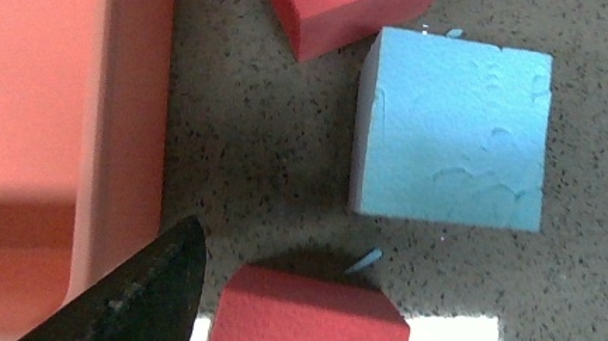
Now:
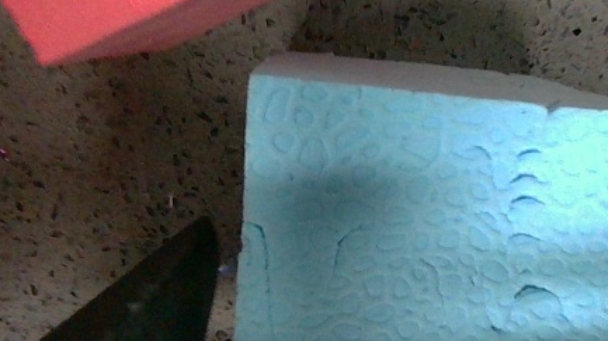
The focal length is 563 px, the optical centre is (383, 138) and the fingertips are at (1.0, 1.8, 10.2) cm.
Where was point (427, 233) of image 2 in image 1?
[452, 98]
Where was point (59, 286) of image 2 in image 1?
[217, 201]
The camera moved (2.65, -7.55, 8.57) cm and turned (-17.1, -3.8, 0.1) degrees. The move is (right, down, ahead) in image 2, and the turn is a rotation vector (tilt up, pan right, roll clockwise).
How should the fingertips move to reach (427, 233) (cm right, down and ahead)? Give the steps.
Same point in image 1: (452, 98)
Lens distortion: small
Corrected for the turn = (452, 98) rotated by (17.1, 3.8, -0.1) degrees = (497, -82)
Shift in y = -82 − 233 = -315 px
Pixels from centre = -82 − 138 = -220 px
Depth = (focal length × move down − pixels from centre × move ahead) / shift = (563 × (-7.55) − (-220) × 8.57) / (-315) = (-4250.65 − (-1885.4)) / (-315) = -2365.25 / (-315) = 7.5 cm
Right of the camera = (x − centre x) × depth / focal length = (427 − 383) × 7.5 / 563 = 0.6 cm
Down from the camera = (y − centre y) × depth / focal length = (233 − 138) × 7.5 / 563 = 1.3 cm
Offset = (right, down, depth) − fingertips = (0.6, 1.3, 7.5) − (1.0, 1.8, 10.2) = (-0.4, -0.5, -2.7) cm
If I closed now, would that point be between the fingertips? no
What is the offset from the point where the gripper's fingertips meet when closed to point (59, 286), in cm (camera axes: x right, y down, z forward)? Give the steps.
Same point in image 1: (217, 201)
Lens distortion: small
Corrected for the turn = (217, 201) rotated by (17.1, 3.8, -0.1) degrees = (255, 32)
Shift in y = 32 − 286 = -254 px
Pixels from centre = 32 − 138 = -106 px
Depth = (focal length × move down − pixels from centre × move ahead) / shift = (563 × (-7.55) − (-106) × 8.57) / (-254) = (-4250.65 − (-908.42)) / (-254) = -3342.23 / (-254) = 13.2 cm
Right of the camera = (x − centre x) × depth / focal length = (59 − 383) × 13.2 / 563 = -7.6 cm
Down from the camera = (y − centre y) × depth / focal length = (286 − 138) × 13.2 / 563 = 3.5 cm
Offset = (right, down, depth) − fingertips = (-7.6, 3.5, 13.2) − (1.0, 1.8, 10.2) = (-8.6, 1.7, 3.0) cm
If I closed now, would that point be between the fingertips? no
